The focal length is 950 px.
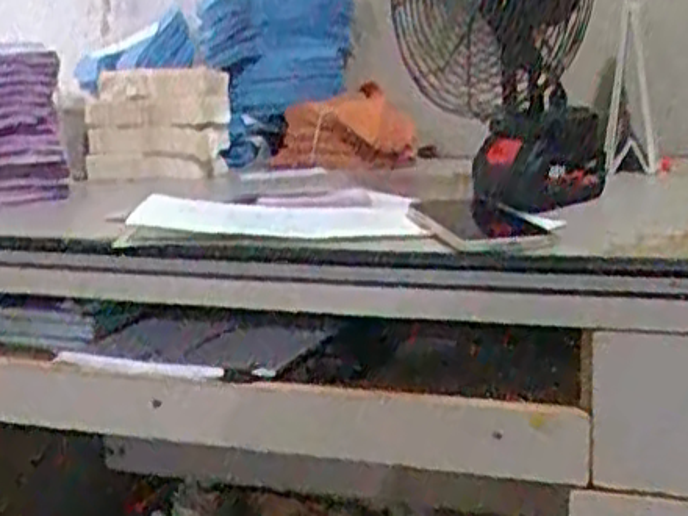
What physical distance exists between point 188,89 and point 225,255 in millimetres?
310

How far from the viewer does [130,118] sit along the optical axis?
1.070 meters

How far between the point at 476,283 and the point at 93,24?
2.772 ft

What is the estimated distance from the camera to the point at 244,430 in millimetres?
787

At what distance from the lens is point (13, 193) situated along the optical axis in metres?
0.924

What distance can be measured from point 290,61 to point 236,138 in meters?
0.134

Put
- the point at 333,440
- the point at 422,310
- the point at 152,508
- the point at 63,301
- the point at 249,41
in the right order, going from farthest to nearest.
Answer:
the point at 249,41 → the point at 152,508 → the point at 63,301 → the point at 333,440 → the point at 422,310

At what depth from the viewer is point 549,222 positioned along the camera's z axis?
0.704 metres

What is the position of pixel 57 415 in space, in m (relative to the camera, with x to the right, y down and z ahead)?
(-0.262, 0.144, 0.870)

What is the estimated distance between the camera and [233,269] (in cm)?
79.7

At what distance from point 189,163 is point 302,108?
0.141 metres

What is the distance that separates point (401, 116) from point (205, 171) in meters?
0.244

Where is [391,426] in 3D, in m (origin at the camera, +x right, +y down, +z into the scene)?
(0.038, 0.132, 0.744)

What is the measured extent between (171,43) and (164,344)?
1.661 feet

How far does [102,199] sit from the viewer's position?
1.107 m

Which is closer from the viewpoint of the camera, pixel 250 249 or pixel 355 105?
pixel 250 249

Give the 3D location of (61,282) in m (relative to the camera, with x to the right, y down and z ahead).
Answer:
(-0.261, 0.022, 0.881)

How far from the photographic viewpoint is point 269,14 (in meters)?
1.093

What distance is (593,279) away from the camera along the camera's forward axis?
649 mm

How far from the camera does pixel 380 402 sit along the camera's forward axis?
0.744 meters

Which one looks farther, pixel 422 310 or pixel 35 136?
pixel 35 136

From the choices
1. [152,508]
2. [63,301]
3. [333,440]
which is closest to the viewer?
[333,440]
